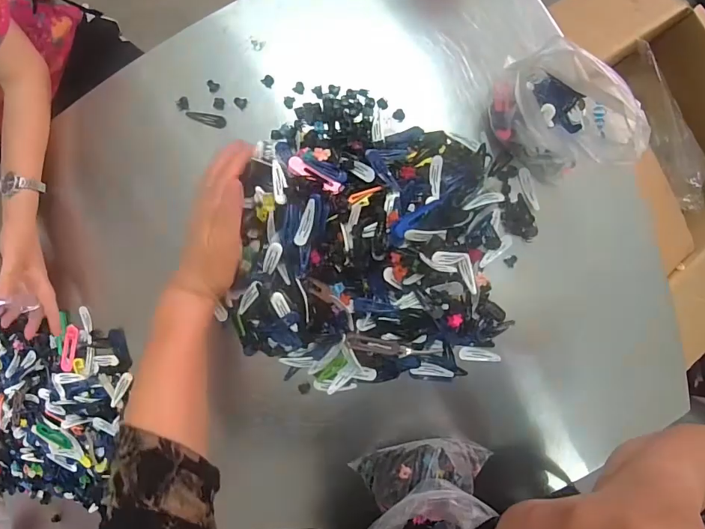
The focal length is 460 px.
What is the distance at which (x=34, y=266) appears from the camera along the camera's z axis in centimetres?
43.3

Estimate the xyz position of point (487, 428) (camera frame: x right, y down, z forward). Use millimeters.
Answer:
(206, 233, 627)

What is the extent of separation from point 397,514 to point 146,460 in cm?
22.3

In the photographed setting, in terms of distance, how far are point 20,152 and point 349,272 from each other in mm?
422

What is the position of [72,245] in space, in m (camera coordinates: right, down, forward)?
(-0.354, -0.028, 0.510)

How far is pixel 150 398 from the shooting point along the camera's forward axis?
1.189 feet

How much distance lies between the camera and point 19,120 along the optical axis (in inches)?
17.39

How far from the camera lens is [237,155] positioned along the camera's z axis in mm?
429

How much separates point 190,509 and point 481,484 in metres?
0.428

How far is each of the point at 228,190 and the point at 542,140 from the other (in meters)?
0.278

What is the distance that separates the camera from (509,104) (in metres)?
0.415

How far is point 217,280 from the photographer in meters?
0.395

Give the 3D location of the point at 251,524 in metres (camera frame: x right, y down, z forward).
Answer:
(-0.122, 0.347, 0.533)

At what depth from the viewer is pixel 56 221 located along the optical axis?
1.678 feet

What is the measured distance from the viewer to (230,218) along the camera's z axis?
39.3cm

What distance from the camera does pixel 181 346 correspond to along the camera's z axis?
378mm
